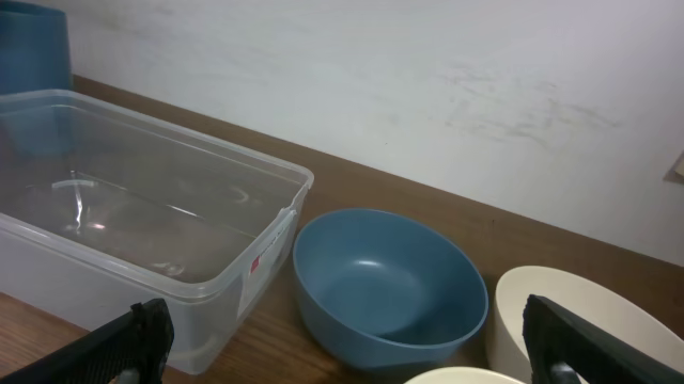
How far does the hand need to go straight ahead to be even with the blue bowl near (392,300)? 20.1 centimetres
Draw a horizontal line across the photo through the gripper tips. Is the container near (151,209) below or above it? Above
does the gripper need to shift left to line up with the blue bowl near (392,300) No
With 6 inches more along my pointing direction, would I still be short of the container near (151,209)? Yes
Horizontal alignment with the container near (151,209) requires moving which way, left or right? Left
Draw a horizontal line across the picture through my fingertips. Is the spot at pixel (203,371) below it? Yes
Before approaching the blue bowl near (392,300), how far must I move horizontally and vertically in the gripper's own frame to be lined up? 5.3 centimetres right, 17.5 centimetres down
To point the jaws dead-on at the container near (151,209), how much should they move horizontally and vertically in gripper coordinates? 21.6 centimetres left, 11.2 centimetres down
